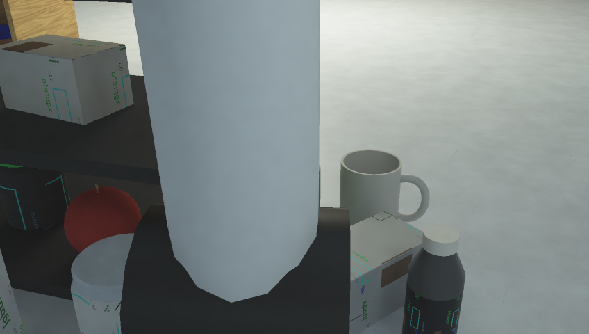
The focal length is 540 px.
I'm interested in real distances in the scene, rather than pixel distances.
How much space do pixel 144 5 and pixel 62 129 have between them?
391 millimetres

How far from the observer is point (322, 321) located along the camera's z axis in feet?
0.897

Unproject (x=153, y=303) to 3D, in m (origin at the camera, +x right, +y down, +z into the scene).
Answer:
(-0.073, 0.070, 0.281)

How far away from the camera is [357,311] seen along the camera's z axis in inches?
20.36

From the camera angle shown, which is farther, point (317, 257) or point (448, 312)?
point (448, 312)

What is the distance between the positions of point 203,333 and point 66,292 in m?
0.362

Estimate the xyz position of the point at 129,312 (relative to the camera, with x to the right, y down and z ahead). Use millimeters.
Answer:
(-85, 75, 281)

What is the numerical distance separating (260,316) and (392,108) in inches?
35.29

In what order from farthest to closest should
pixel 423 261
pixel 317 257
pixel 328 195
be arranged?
pixel 328 195 → pixel 423 261 → pixel 317 257

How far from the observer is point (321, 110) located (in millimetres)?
1115

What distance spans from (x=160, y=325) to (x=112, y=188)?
1.209ft

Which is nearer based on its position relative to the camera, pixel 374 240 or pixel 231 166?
pixel 231 166

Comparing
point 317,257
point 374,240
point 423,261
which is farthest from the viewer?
point 374,240

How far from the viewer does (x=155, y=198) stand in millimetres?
752

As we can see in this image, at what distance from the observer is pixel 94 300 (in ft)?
1.396

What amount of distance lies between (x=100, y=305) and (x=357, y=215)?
0.334 meters

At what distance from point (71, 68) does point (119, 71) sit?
0.064 m

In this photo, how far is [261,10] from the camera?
0.690 ft

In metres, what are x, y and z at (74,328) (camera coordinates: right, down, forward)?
(-0.220, 0.161, 0.543)

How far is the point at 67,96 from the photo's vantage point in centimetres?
56.7

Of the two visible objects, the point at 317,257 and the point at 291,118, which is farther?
the point at 317,257

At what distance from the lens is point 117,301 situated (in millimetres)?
424

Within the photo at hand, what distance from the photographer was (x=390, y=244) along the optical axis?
54.7 centimetres
